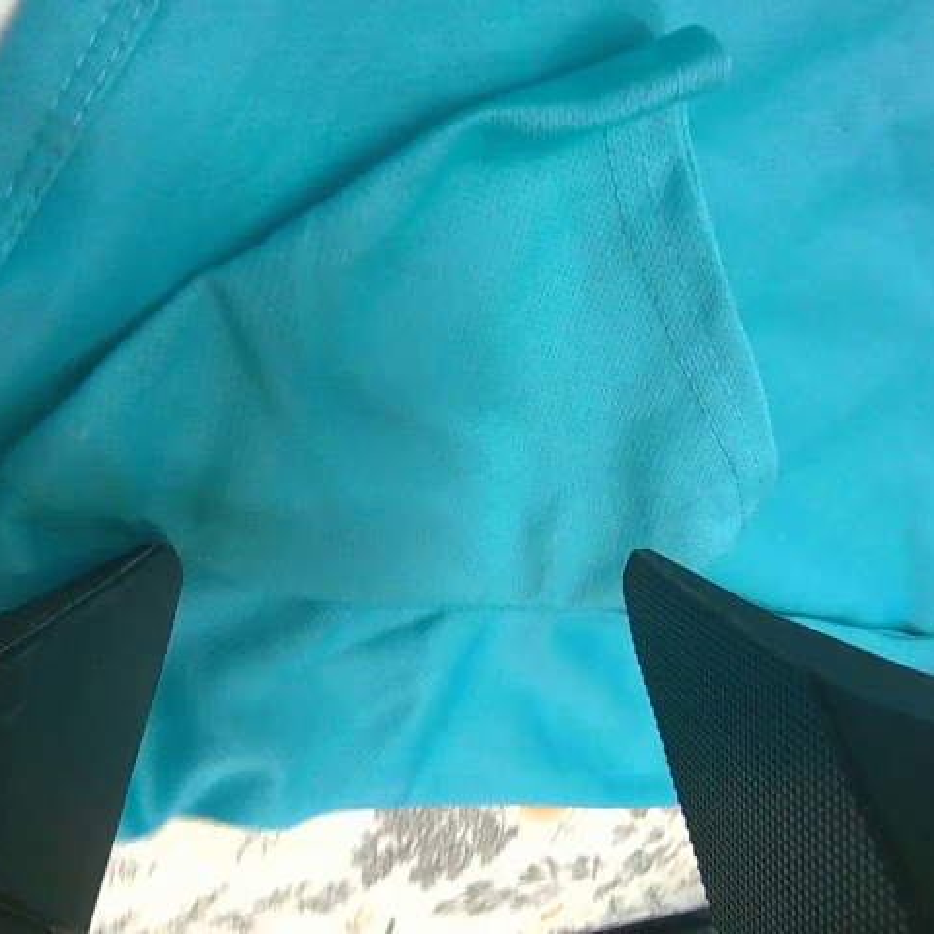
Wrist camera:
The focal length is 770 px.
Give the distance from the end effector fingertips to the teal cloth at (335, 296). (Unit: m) 0.053 metres.
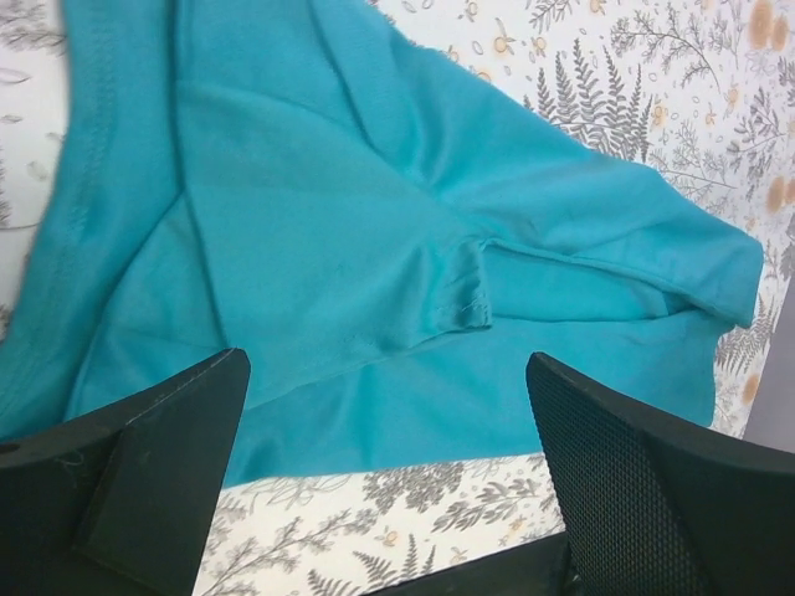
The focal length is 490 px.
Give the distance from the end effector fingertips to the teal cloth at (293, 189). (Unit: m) 0.105 metres.
